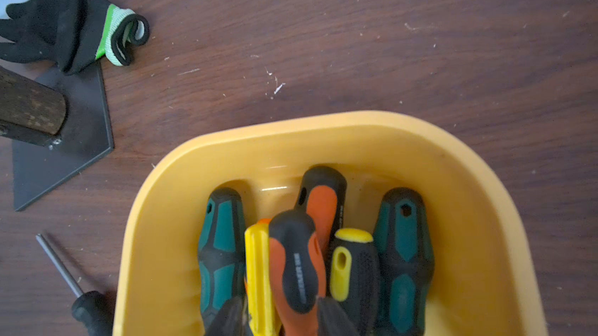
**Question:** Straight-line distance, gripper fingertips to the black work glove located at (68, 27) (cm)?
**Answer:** My estimate: 33.8 cm.

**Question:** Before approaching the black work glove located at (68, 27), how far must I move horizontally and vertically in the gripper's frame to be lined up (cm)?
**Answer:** The gripper should go 22.0 cm to the left and 11.0 cm up.

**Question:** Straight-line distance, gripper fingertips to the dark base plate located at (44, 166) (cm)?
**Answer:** My estimate: 30.6 cm.

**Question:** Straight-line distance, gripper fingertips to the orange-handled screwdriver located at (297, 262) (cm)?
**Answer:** My estimate: 2.2 cm.

